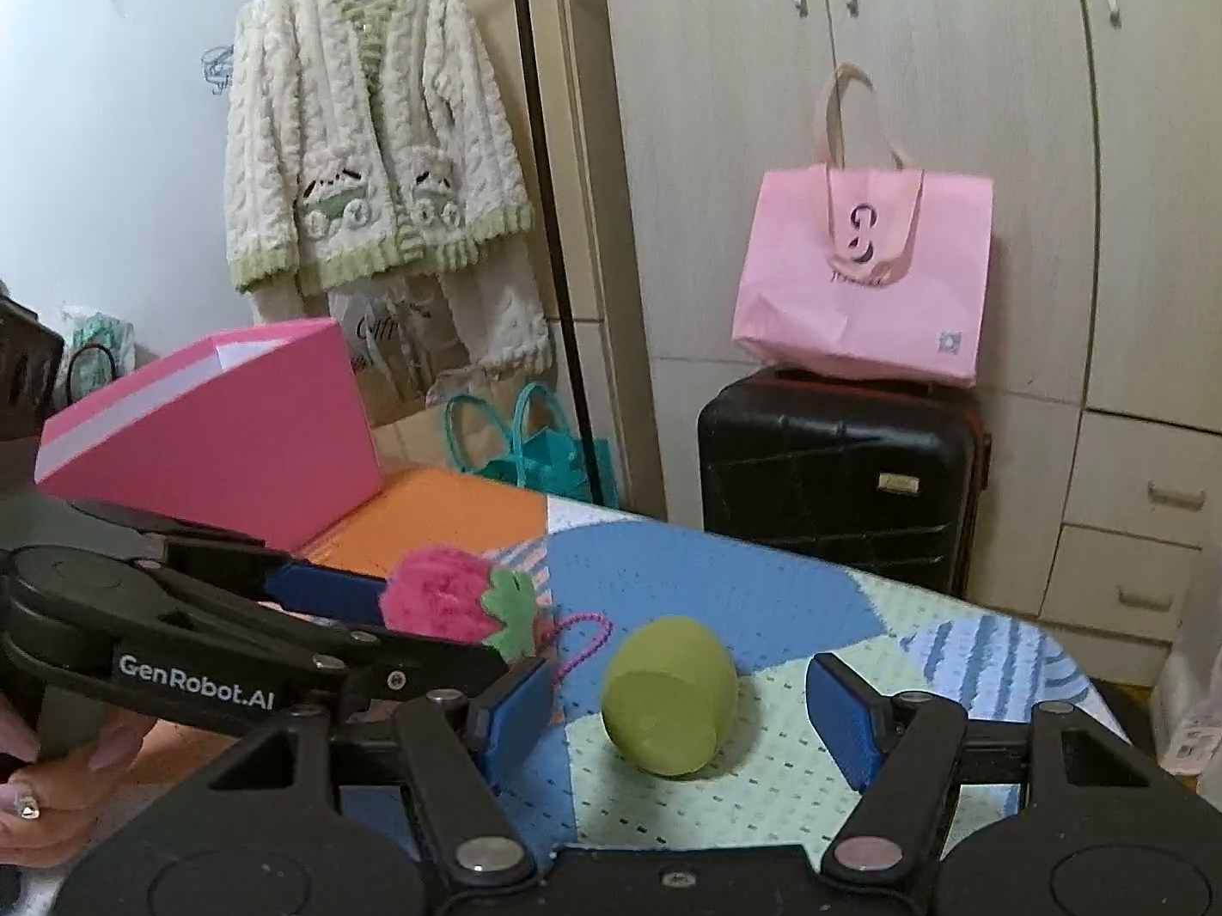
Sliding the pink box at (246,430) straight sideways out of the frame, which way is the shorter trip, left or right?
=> left
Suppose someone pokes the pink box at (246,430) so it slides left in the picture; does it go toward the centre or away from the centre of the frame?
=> away from the centre
